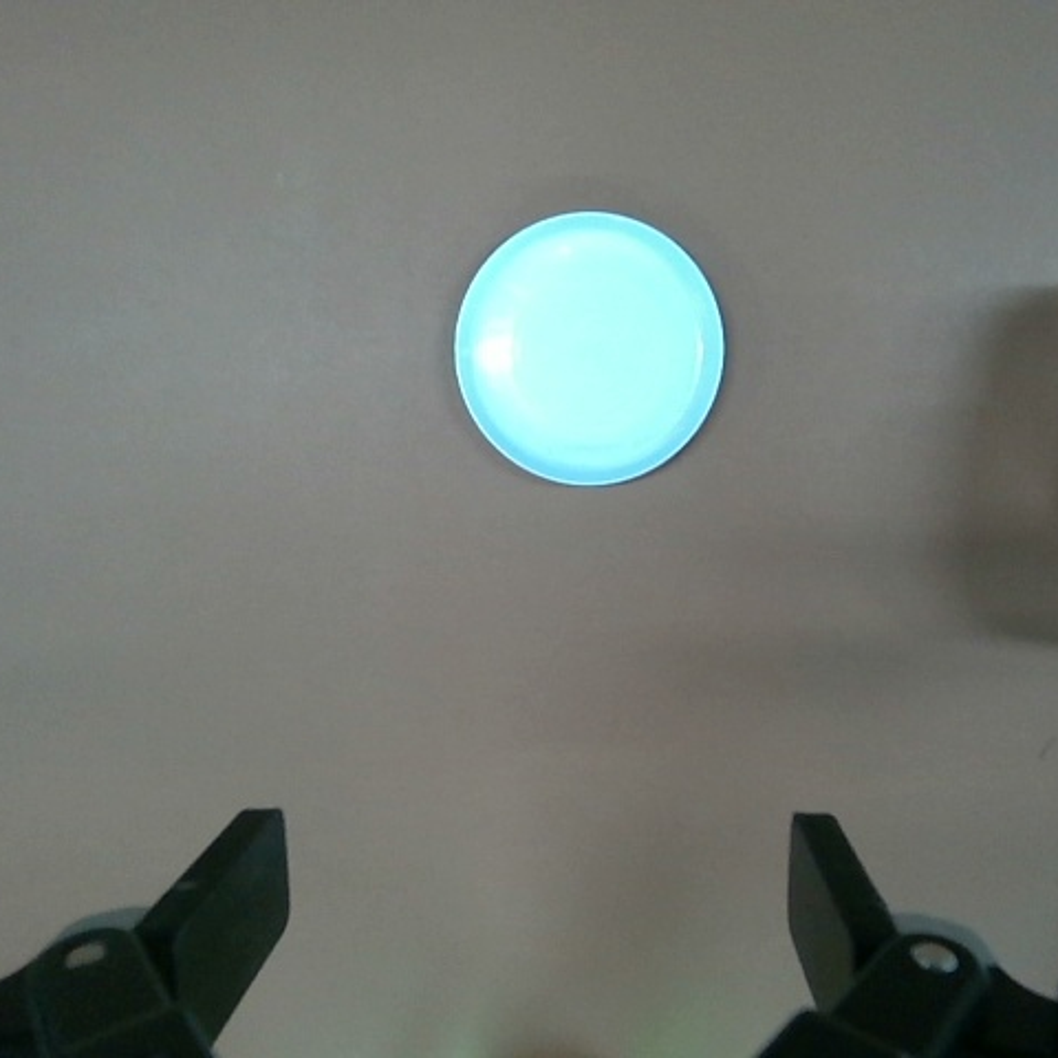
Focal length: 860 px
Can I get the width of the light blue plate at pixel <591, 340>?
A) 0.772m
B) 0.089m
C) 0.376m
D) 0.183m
D)
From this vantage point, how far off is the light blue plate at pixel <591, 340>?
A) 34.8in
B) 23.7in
B)
